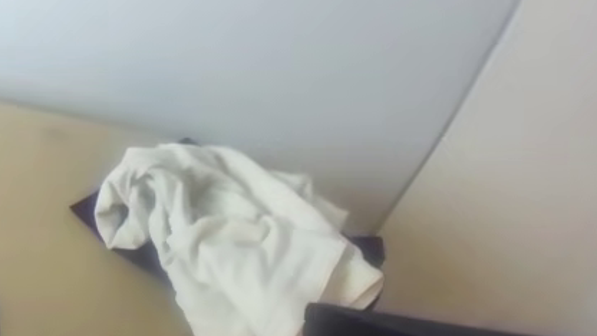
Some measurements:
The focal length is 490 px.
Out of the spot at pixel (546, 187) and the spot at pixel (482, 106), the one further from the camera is the spot at pixel (482, 106).
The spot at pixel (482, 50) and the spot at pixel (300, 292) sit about 22.7 in from each other.
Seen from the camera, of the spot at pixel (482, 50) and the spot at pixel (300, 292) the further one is the spot at pixel (482, 50).
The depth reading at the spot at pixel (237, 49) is 26.4 in.
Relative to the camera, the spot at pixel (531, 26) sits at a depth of 27.7 in.
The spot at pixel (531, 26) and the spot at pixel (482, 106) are 6.3 in apart.
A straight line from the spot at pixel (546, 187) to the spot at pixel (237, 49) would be 19.0 in long.
